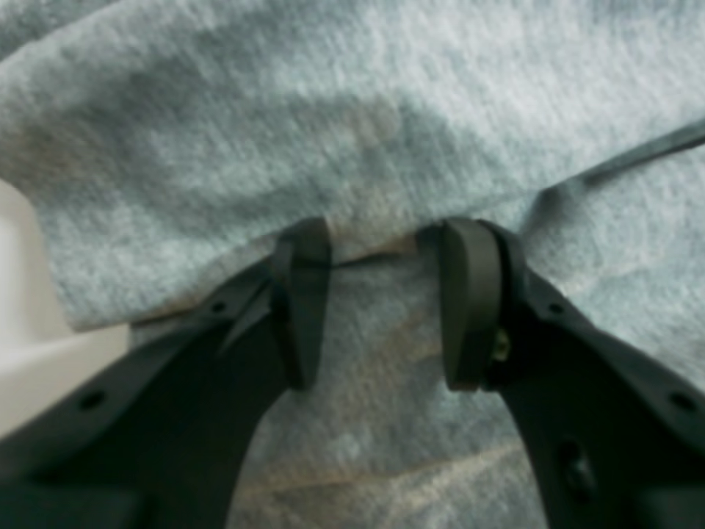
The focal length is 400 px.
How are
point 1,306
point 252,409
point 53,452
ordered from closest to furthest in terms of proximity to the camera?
point 53,452 < point 252,409 < point 1,306

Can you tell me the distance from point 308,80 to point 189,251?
0.049 m

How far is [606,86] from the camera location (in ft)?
0.286

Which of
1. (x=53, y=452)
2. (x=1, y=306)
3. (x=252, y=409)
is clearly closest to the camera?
(x=53, y=452)

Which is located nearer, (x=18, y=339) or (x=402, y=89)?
(x=402, y=89)

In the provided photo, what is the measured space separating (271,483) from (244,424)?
0.038m

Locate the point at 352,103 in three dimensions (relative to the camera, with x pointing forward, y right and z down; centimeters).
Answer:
(9.1, 0.0, -3.7)

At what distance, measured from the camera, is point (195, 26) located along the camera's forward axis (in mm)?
88

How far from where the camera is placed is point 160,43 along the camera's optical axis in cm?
8.8

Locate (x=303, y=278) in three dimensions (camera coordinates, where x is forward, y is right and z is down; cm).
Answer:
(8.8, -1.0, 0.3)

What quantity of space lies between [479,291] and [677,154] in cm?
6.4

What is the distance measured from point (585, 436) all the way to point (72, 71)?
119mm

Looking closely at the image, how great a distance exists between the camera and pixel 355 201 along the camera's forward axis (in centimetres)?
9.7

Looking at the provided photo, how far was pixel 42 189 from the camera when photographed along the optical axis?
0.322ft

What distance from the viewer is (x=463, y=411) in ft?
0.337

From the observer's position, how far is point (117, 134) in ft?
0.303

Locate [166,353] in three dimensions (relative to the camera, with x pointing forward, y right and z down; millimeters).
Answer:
(67, -30, 14)

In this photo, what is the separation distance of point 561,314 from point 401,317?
1.59 inches

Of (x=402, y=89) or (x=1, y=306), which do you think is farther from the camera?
(x=1, y=306)

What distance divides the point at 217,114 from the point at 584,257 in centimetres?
9.0

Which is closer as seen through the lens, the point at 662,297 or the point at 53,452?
the point at 53,452

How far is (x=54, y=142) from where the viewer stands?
0.301 feet

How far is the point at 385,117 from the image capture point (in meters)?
0.092
